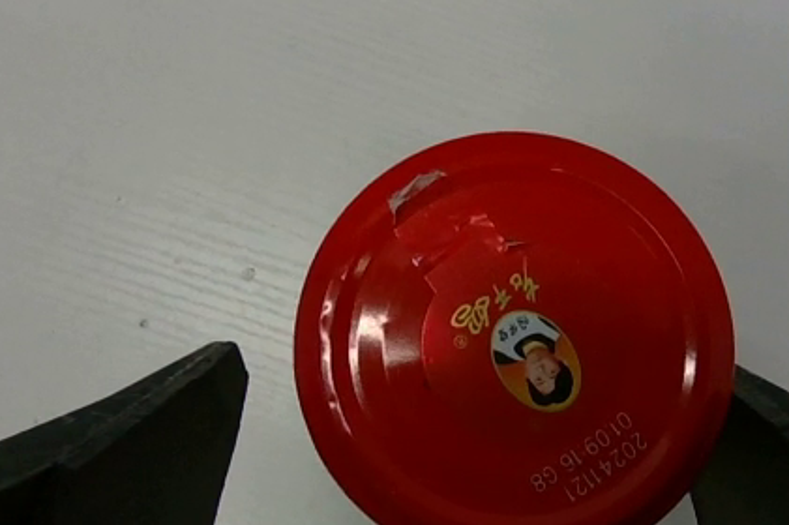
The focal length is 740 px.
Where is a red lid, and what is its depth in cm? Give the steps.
Pixel: (514, 329)
Opposite edges: (317, 253), (710, 449)
Apparent size = √((710 - 317)² + (449 - 253)²) = 439 px
Real size ≈ 6.5 cm
Distance from the camera = focal length × real size / apparent size = 740 × 6.5 / 439 = 11.0 cm
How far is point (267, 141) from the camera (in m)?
0.255
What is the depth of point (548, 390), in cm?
10.6
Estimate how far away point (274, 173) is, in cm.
25.3
